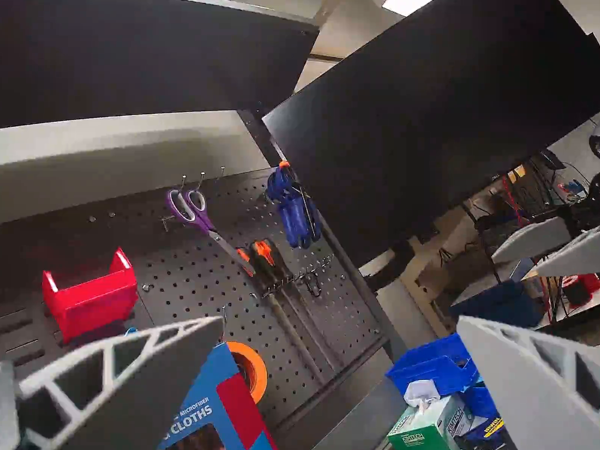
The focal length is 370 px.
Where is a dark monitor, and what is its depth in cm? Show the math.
Location: (492, 70)
Edge pixels: (308, 191), (573, 19)
Size in the image = sqrt((573 - 308)**2 + (191 - 19)**2) = 316 px
Physical size ~ 60.1 cm
Depth = focal length * physical size / size in the image = 370 * 60.1 / 316 = 70.4 cm
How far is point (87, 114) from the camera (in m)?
0.663
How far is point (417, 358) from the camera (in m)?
0.817
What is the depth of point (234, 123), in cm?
112.0
